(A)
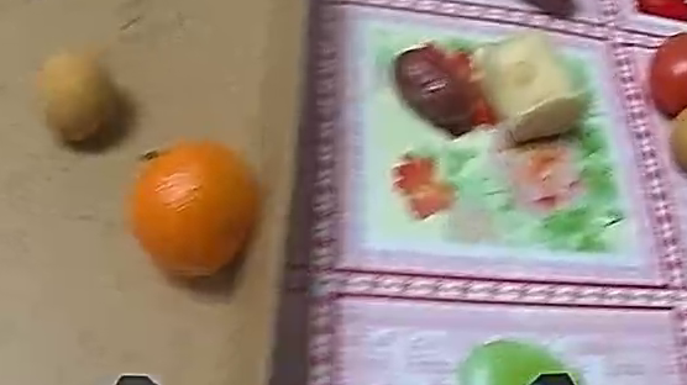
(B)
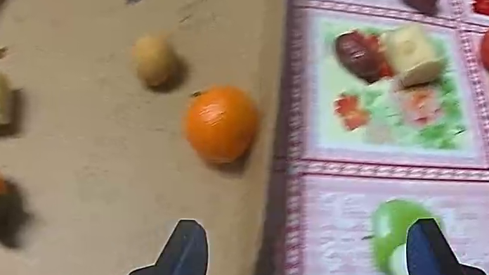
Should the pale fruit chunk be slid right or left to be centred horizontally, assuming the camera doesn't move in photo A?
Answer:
Left
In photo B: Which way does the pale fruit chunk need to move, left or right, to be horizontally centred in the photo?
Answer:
Left
